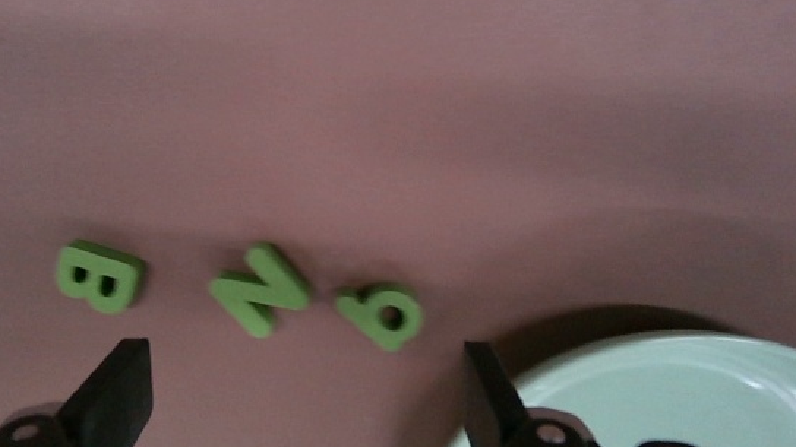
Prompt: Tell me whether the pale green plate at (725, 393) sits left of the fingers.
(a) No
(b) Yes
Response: (a) No

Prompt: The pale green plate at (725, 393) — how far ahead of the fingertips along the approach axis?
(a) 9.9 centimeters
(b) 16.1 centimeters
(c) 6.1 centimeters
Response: (c) 6.1 centimeters

